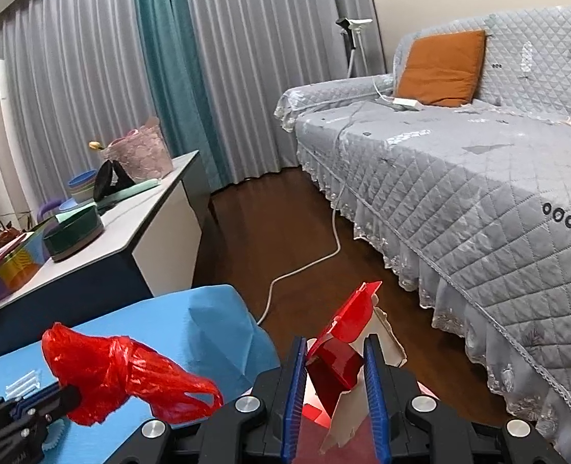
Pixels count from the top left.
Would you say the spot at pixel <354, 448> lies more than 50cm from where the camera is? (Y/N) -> N
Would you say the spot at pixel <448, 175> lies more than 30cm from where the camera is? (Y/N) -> Y
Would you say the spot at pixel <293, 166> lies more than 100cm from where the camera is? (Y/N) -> Y
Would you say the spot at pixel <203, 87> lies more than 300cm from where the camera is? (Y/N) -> N
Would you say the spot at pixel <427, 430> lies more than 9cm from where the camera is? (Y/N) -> N
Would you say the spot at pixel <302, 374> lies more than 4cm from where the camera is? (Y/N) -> Y
